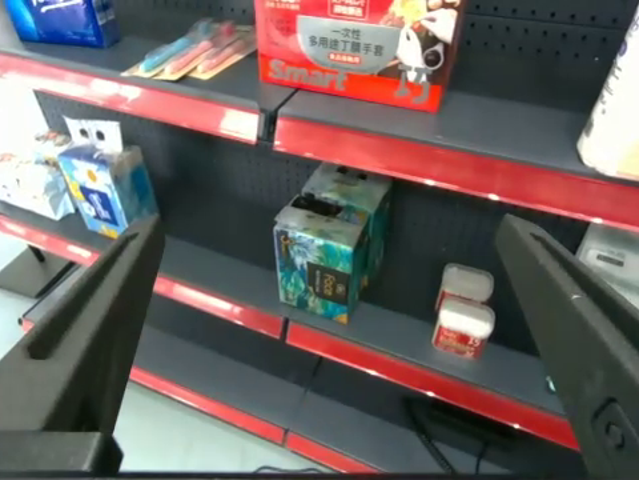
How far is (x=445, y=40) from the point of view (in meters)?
0.465

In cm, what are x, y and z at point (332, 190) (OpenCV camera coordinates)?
(2.0, -8.2, 72.7)

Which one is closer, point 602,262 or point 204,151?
point 602,262

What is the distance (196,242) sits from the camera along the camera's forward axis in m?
0.880

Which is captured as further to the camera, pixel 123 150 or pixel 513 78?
pixel 123 150

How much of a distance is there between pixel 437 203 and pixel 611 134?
1.250 feet

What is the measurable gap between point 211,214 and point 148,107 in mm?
395

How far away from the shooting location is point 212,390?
38.80 inches

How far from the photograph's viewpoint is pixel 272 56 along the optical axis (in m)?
0.541

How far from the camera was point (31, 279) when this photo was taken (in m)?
1.273

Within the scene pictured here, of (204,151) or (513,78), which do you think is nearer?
(513,78)

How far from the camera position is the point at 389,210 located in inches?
31.65

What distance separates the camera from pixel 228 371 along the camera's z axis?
1021 millimetres

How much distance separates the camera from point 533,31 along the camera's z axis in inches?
23.85

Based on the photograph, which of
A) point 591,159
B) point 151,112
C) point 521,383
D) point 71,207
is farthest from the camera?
point 71,207

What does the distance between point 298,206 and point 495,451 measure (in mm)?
705

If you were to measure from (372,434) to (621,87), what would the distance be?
799 millimetres

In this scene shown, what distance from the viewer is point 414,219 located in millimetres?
817

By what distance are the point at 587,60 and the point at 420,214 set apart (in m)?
0.331

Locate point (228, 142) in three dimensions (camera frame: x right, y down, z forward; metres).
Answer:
(-0.186, -0.198, 0.886)

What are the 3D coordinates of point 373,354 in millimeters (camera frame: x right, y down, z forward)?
(87, 186, 719)

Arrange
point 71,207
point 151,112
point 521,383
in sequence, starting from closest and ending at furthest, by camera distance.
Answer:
1. point 151,112
2. point 521,383
3. point 71,207

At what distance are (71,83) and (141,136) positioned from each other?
14.91 inches
